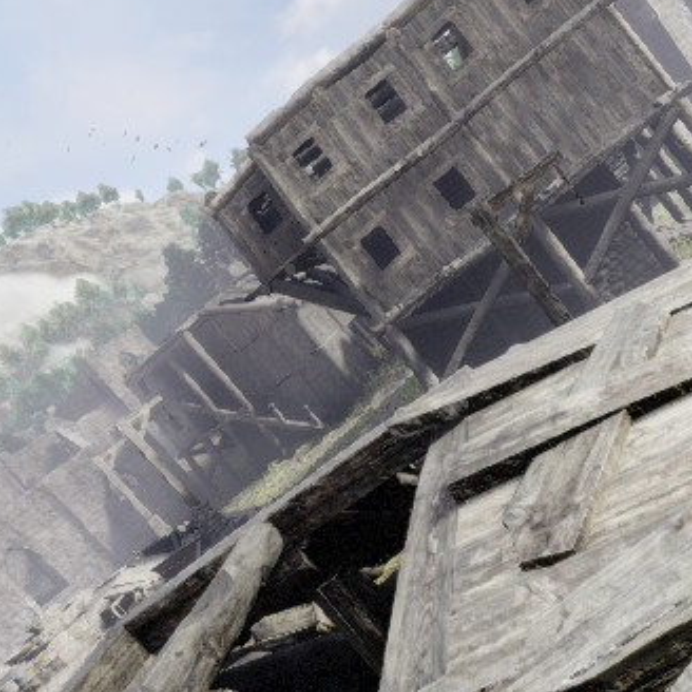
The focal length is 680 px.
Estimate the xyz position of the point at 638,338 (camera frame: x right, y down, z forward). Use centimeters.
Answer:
(188, -5, 409)

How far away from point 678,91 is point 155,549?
72.5 ft

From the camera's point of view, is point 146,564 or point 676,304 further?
point 146,564

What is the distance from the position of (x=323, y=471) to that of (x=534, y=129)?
40.5 ft

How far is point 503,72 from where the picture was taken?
1613 centimetres

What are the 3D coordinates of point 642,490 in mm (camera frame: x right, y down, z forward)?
(1165, 566, 2497)

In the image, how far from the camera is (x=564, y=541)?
240cm

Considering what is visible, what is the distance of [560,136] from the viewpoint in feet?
52.7

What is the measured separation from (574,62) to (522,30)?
150 cm

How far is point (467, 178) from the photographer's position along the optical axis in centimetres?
1664

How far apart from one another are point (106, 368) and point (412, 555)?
71939 millimetres

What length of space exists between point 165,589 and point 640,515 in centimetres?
624

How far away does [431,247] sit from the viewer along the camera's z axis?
1708 cm

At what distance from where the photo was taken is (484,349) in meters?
19.4

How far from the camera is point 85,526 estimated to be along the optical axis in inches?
1755

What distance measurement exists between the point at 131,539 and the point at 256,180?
3242 cm

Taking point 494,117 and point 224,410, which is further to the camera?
point 224,410

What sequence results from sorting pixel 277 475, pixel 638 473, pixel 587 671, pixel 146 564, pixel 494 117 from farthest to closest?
pixel 277 475
pixel 146 564
pixel 494 117
pixel 638 473
pixel 587 671

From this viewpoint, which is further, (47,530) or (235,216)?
(47,530)

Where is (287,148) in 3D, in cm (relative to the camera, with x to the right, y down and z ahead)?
(-133, -498, 1738)

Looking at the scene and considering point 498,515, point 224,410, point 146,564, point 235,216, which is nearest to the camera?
point 498,515

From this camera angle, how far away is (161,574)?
2220cm

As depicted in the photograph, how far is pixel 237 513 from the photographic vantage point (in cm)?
2341
